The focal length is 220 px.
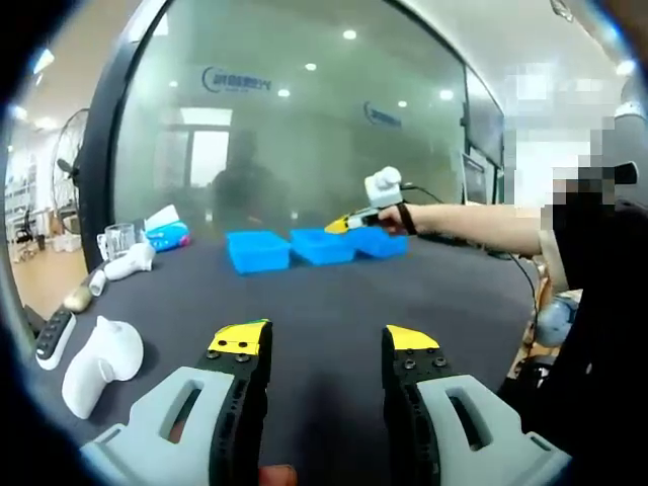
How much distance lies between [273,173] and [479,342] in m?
0.692

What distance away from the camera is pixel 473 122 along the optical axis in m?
0.636

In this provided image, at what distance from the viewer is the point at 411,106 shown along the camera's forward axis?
0.908 m

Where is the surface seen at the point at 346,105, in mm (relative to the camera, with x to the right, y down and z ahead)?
(64, -519, 737)

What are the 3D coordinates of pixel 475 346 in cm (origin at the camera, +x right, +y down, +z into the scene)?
(18.3, 13.9, 19.9)

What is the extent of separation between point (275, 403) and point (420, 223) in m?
0.378

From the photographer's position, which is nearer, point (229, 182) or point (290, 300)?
point (290, 300)

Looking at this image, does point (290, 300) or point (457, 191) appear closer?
point (290, 300)

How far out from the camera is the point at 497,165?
0.851 m

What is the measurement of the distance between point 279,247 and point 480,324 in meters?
0.385

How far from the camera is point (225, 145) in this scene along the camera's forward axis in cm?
56.4

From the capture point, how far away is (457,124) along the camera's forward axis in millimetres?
1157

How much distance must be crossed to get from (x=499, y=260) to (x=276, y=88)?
97.7cm

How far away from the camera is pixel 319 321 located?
267 mm

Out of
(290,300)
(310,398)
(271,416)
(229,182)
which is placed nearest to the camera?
(271,416)

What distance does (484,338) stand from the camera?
21.1 centimetres

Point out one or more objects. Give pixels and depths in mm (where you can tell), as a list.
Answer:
- glass mug (118, 241)
- dark remote (54, 337)
- tissue pack (166, 236): 438 mm
- dark table (334, 294): 349 mm
- frosted glass wall (304, 122)

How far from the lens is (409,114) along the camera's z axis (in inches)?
35.91
